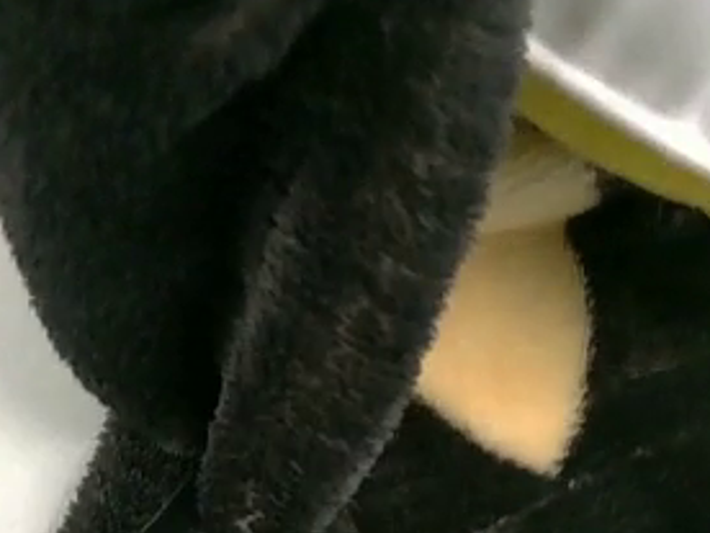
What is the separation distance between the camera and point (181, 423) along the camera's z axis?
0.385 feet

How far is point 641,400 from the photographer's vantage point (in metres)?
0.156

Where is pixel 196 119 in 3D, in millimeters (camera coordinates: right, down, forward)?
(-16, -15, 103)

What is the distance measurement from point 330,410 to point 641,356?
7.1 cm

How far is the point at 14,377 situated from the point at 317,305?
61 millimetres

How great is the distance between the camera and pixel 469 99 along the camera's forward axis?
0.312 feet

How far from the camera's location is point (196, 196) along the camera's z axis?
0.351 feet

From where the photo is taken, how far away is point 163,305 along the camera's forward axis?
0.368 ft

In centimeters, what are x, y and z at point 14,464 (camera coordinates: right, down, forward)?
(-4.9, 2.8, 14.0)

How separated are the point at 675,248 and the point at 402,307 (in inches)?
2.80

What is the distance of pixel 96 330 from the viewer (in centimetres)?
11.3

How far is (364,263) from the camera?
9.9 cm

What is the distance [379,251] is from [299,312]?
10mm

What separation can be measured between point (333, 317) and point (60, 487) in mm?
63

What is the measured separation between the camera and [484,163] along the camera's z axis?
0.098 metres

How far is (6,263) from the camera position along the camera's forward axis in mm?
140

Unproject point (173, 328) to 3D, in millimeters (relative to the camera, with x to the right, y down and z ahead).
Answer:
(-21, 7, 113)

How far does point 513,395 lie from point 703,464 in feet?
0.108
